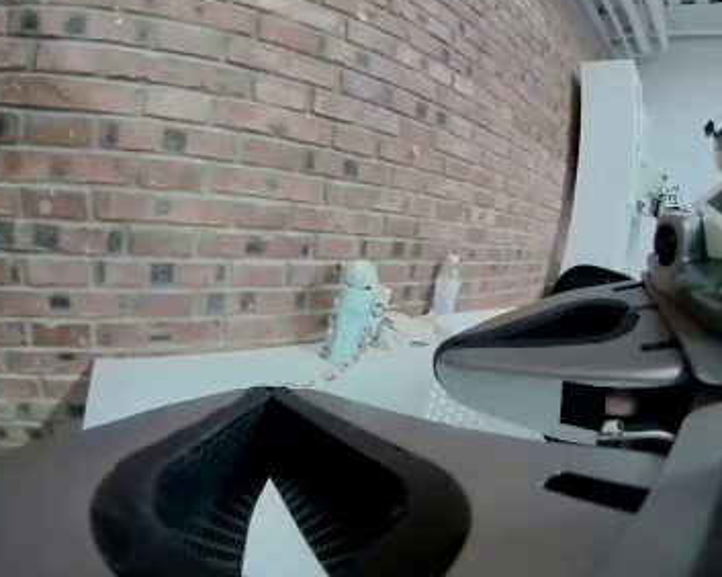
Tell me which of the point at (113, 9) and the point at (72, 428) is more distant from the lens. It would be the point at (72, 428).
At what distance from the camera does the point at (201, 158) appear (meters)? Maybe 0.438 m.
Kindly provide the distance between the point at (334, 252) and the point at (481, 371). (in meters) Looks like 0.567 m.
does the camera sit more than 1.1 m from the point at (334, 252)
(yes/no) no
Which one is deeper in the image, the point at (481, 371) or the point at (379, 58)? That would be the point at (379, 58).
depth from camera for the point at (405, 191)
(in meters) Roughly 0.757 m.
